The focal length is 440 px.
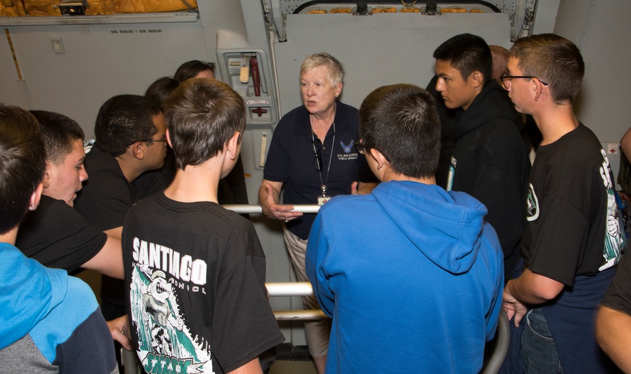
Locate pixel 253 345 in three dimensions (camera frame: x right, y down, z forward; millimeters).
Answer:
(-170, 433, 1206)

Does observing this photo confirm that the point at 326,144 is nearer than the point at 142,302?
No

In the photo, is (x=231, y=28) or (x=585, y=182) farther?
(x=231, y=28)

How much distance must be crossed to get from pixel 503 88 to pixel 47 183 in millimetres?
1956

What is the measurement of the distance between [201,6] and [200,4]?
2cm

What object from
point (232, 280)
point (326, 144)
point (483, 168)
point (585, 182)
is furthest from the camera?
point (326, 144)

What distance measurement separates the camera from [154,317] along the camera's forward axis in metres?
1.32

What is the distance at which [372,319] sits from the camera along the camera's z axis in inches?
49.3

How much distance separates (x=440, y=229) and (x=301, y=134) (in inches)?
62.6

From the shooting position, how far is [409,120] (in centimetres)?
135

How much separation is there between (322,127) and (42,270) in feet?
6.09

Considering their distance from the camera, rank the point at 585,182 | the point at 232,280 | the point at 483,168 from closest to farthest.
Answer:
the point at 232,280 → the point at 585,182 → the point at 483,168

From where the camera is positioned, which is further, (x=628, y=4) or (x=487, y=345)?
(x=628, y=4)

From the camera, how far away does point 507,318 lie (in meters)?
1.57

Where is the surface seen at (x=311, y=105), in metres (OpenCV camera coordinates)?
(-0.02, -0.47, 2.56)

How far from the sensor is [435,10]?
9.63 ft

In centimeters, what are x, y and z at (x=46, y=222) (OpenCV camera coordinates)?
(-88, 12, 145)

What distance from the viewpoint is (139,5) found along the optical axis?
2.99 metres

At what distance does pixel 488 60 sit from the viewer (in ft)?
7.20

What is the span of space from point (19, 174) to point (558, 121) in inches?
69.2

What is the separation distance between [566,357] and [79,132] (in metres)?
2.08

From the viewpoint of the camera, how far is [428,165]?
1.36m

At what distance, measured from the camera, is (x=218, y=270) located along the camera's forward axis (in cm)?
121
